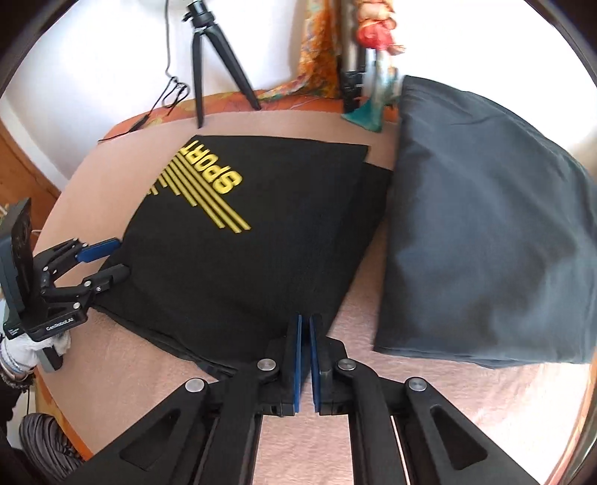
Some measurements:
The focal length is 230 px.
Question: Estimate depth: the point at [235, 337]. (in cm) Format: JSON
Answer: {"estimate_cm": 14.6}

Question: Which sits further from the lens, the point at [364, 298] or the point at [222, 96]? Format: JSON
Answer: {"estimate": "point at [222, 96]"}

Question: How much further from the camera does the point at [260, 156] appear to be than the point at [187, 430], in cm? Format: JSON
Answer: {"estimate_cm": 16.6}

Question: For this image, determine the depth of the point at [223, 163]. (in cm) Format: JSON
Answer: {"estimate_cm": 21.3}

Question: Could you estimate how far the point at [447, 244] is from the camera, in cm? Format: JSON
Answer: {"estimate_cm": 11.3}

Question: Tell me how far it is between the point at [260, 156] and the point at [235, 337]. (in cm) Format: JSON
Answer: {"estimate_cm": 16.8}

